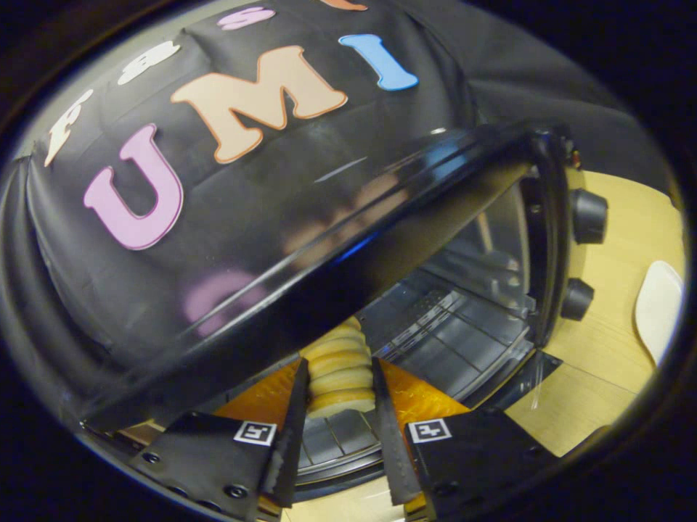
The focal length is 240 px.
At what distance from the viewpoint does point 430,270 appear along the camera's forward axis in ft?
0.709

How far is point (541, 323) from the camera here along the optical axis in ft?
0.357

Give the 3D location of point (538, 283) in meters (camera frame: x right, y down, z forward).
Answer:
(0.106, 0.013, 0.100)

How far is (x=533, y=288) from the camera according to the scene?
10.6 cm

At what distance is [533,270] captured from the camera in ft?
0.328

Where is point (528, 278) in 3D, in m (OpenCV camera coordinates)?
(0.102, 0.010, 0.106)

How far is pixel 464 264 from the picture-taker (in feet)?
0.527

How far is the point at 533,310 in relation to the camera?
11.2 centimetres

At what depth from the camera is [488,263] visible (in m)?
0.134

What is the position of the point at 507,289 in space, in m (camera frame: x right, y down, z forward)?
(0.103, 0.020, 0.129)

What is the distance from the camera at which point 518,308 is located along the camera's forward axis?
12.6 centimetres

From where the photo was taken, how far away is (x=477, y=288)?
159 mm
